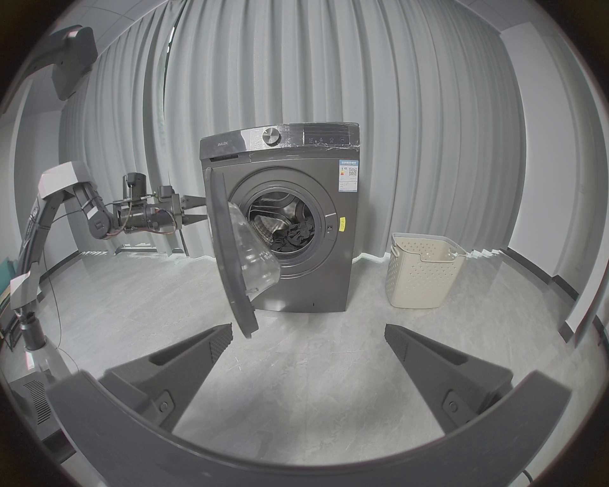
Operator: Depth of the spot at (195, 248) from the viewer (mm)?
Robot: 1333 millimetres
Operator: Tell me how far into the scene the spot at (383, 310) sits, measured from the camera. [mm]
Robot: 797 millimetres
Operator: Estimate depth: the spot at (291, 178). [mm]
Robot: 556 millimetres
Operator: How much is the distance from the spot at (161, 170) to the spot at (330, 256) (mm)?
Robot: 1480 millimetres
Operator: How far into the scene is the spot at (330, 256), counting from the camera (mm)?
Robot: 667 millimetres
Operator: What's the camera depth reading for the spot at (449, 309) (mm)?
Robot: 720 millimetres
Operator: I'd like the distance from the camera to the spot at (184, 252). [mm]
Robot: 1389 millimetres
